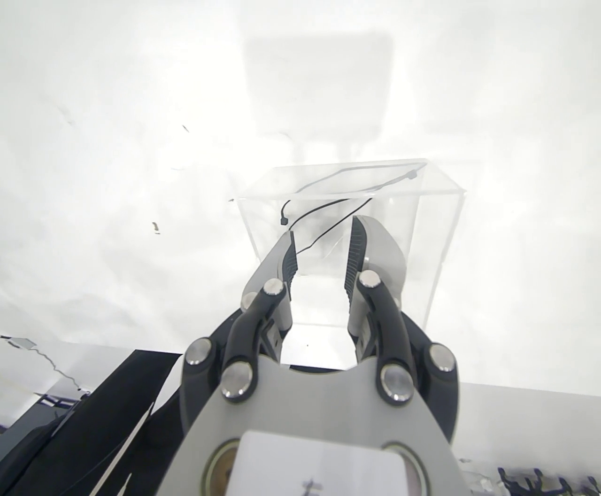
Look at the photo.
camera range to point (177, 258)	7.3 in
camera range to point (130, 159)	5.4 in
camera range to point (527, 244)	5.1 in
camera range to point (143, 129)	4.9 in
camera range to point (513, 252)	5.2 in
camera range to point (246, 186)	5.3 in
